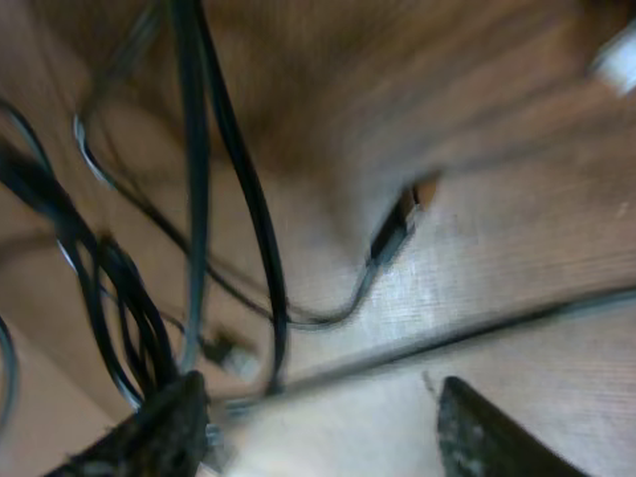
From the viewpoint of this shot, is pixel x=407, y=199 under 0.08 metres away?
a. Yes
b. No
b
hey which is further back, pixel x=135, y=51 or pixel x=175, y=225
a. pixel x=135, y=51
b. pixel x=175, y=225
b
Tell me how far into the scene pixel x=176, y=453 sits, measured from the camera.
a. 0.08 metres
b. 0.16 metres
a
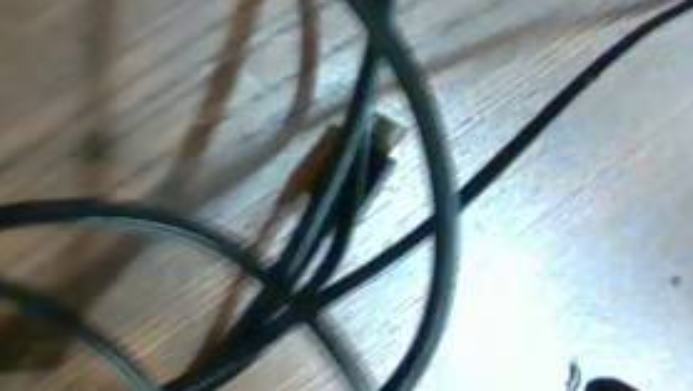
From the viewpoint of this shot, is pixel x=479, y=255 under 0.12 metres away?
a. No
b. Yes
a
hey which is further back, pixel x=205, y=158 or pixel x=36, y=90
a. pixel x=205, y=158
b. pixel x=36, y=90
a
Tell me how far into the scene pixel x=133, y=354 sits, measured from the camera.
a. 0.26 metres
b. 0.16 metres
b
